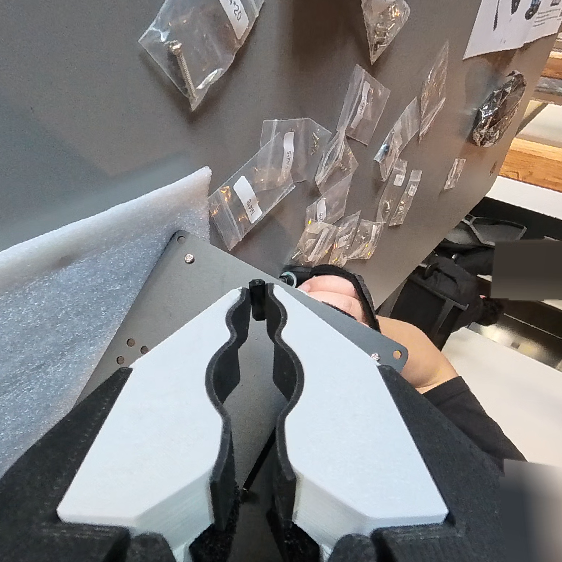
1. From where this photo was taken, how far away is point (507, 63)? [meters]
0.571m, roughly.
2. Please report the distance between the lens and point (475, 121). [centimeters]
I'd say 56.7cm.
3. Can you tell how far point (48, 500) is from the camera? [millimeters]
61mm.
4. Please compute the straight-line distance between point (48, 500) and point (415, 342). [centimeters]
My estimate is 46.9cm.
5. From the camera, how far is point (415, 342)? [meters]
About 0.484m from the camera.
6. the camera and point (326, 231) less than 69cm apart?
yes
